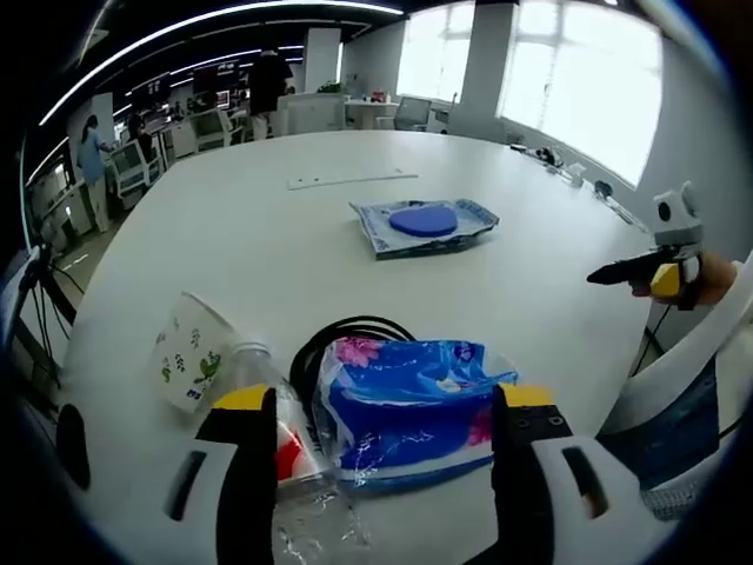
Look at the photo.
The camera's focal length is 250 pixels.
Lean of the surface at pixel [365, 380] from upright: 50°
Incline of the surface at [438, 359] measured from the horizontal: 13°
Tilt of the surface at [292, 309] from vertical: 90°
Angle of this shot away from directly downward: 46°
